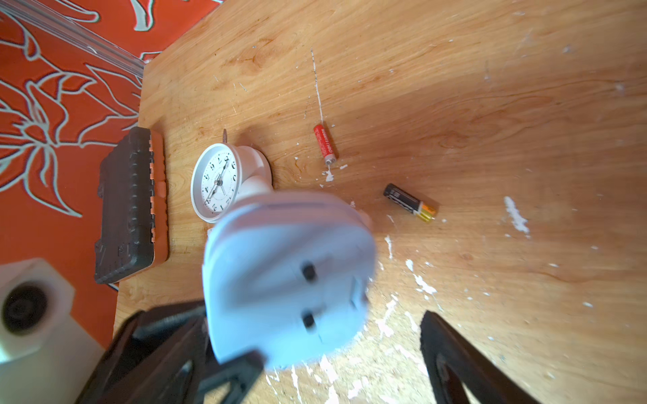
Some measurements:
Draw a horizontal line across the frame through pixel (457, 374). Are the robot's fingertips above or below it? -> The robot's fingertips appear above pixel (457, 374) in the frame.
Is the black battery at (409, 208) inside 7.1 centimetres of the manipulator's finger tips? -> no
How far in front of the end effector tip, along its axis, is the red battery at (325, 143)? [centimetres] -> 20.3 centimetres ahead.
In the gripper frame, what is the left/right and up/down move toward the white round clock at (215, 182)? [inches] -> It's 5.6 inches left and 1.4 inches down.
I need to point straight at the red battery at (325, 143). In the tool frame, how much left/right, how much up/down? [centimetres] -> You'd move 0.8 centimetres right and 2.1 centimetres up.
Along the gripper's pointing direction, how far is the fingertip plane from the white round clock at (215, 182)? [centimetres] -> Around 22.4 centimetres forward.
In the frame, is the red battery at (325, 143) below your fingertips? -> No.
